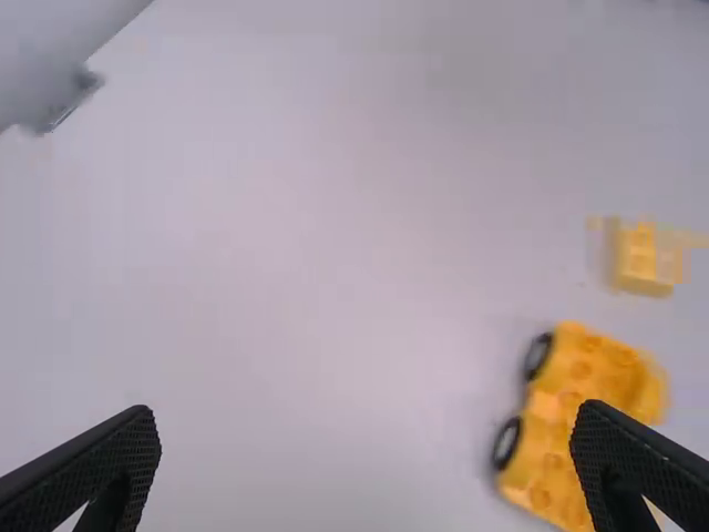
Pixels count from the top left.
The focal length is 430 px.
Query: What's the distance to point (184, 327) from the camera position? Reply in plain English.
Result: Somewhere near 0.252m.
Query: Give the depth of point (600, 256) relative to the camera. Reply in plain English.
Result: About 0.264m.
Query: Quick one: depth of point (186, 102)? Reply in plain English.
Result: I'd estimate 0.319m.
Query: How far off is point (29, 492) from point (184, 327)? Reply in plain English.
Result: That's roughly 0.200m.
